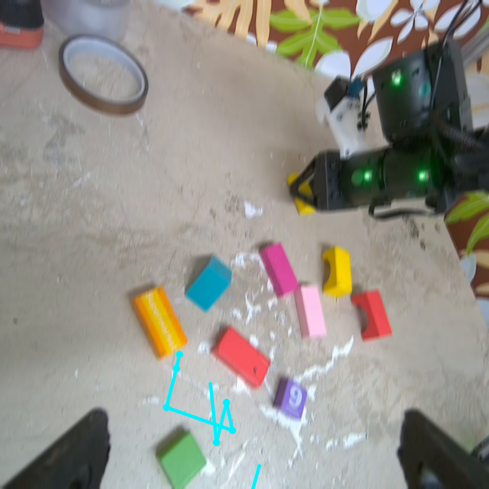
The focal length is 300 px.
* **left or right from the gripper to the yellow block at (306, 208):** right
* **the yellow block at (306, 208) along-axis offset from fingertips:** 0.363 meters
